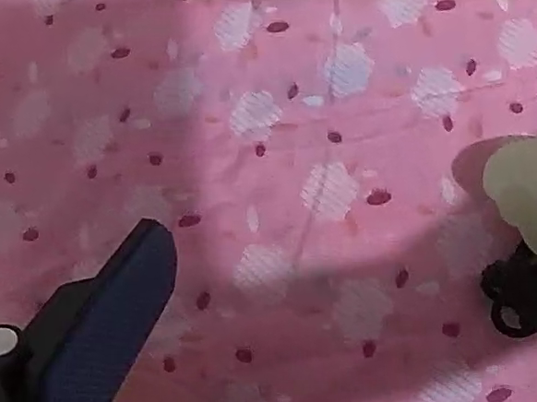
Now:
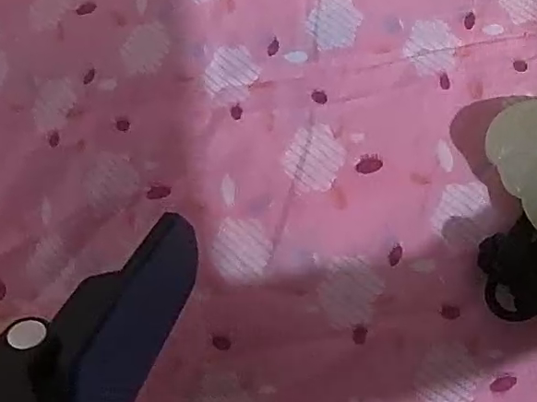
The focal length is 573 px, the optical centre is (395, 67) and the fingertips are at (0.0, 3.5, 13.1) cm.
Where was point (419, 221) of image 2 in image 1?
[423, 248]
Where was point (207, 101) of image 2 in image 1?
[233, 140]
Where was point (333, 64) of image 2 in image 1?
[348, 107]
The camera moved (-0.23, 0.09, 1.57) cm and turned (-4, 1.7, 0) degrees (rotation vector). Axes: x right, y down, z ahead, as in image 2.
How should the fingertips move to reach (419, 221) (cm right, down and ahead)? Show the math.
Match in image 1: (423, 248)
Lens distortion: too large to triangulate
Depth ≈ 12.7 cm
Right of the camera = (x - centre x) · depth / focal length = (419 - 395) · 12.7 / 573 = 0.5 cm
Down from the camera = (y - centre y) · depth / focal length = (221 - 67) · 12.7 / 573 = 3.4 cm
From the fingertips = (right, down, depth) - fingertips = (0.5, 3.4, 12.7) - (0.0, 3.5, 13.1) = (0.5, -0.1, -0.4) cm
Between the fingers? yes
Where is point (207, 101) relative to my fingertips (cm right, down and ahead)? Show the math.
Match in image 1: (233, 140)
Lens distortion: small
Corrected for the turn = (233, 140) rotated by (4, -1.7, 0) degrees = (216, 100)
Disparity in x = 216 - 207 = 9 px, too small to triangulate
Depth ≈ 13.7 cm
Right of the camera ≈ -4.7 cm
Down from the camera ≈ 0.8 cm
From the fingertips = (right, down, depth) - fingertips = (-4.7, 0.8, 13.7) - (0.0, 3.5, 13.1) = (-4.7, -2.7, 0.6) cm
Between the fingers? no
